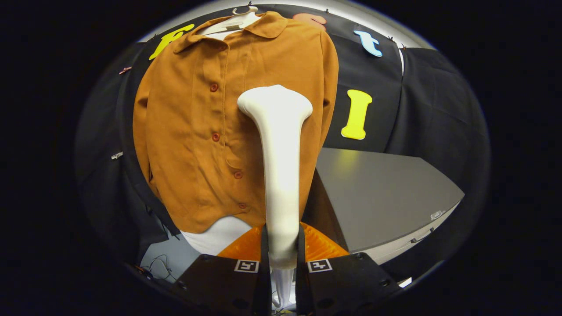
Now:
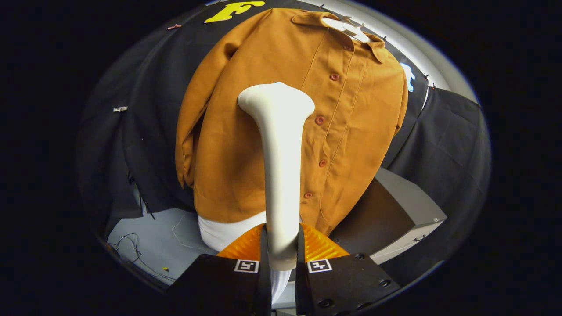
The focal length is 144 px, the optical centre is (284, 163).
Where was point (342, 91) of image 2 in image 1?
[224, 98]
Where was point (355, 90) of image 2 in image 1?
[241, 88]
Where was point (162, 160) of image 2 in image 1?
hidden
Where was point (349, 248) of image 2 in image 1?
hidden
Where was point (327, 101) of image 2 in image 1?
[215, 114]
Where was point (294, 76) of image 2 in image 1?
[183, 107]
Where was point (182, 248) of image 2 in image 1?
hidden
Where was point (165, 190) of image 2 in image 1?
hidden
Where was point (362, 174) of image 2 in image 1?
hidden
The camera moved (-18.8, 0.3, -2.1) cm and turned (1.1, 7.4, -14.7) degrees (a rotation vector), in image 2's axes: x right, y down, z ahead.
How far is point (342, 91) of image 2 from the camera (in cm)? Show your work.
Match in image 1: (224, 98)
Lens distortion: too large to triangulate
Depth by eye: about 20.7 cm
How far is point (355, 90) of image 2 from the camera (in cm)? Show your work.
Match in image 1: (241, 88)
Lens distortion: too large to triangulate
Depth by eye: about 20.9 cm
